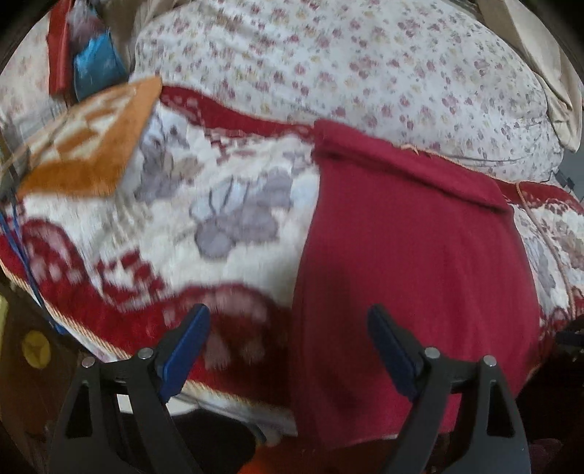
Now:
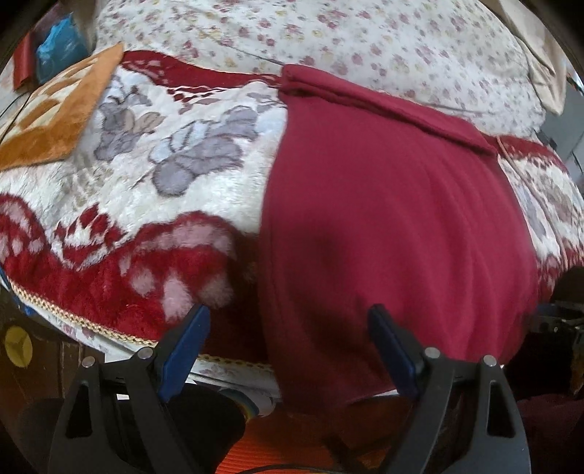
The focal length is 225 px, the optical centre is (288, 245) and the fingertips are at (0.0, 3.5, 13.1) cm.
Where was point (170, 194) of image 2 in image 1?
[211, 256]
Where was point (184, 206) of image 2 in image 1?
[225, 273]
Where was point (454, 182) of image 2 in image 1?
[466, 249]
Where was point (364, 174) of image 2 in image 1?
[385, 251]
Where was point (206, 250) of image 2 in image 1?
[246, 318]
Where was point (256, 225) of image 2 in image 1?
[289, 299]
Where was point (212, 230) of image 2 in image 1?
[252, 302]
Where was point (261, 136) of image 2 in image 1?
[295, 207]
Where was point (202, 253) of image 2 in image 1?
[242, 320]
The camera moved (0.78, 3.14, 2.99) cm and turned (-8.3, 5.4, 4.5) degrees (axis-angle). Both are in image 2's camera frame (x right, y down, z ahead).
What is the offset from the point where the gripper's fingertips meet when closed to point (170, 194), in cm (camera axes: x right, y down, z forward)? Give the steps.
Match in image 1: (211, 256)
Lens distortion: too large to triangulate
Depth ≈ 16.1 cm
Right of the camera ≈ -9.6 cm
Down from the camera ≈ -4.1 cm
From the fingertips = (right, down, depth) - fingertips = (-9.6, -4.1, 16.1) - (0.0, 3.5, 13.1) = (-9.6, -7.6, 3.0) cm
Between the fingers? no
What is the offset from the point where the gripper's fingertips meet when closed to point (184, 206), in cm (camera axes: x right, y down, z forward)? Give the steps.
Match in image 1: (225, 273)
Lens distortion: too large to triangulate
Depth ≈ 15.4 cm
Right of the camera ≈ -7.9 cm
Down from the camera ≈ -2.9 cm
From the fingertips = (right, down, depth) - fingertips = (-7.9, -2.9, 15.4) - (0.0, 3.5, 13.1) = (-7.9, -6.4, 2.3) cm
Between the fingers? no
